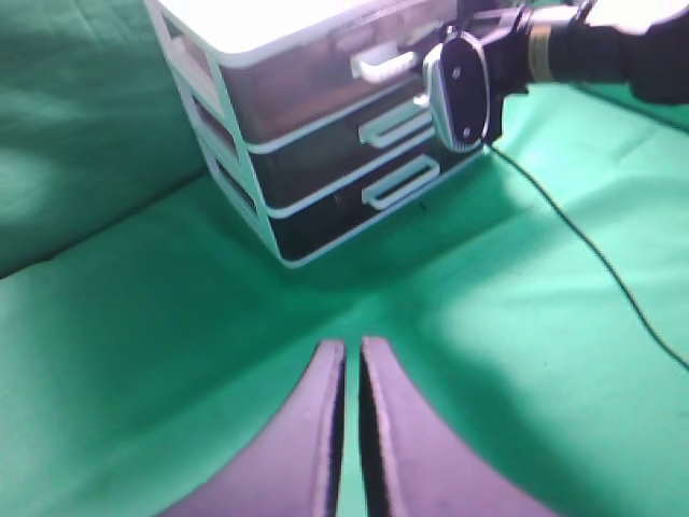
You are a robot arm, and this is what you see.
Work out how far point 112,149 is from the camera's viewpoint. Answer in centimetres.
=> It's about 70 cm away.
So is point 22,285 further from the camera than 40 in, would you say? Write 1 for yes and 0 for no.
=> 0
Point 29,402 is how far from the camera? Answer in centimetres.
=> Depth: 58 cm.
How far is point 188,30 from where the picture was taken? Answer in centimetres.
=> Depth: 49 cm.
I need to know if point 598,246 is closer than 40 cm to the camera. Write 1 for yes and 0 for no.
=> 0
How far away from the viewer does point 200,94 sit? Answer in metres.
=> 0.58 m or so.
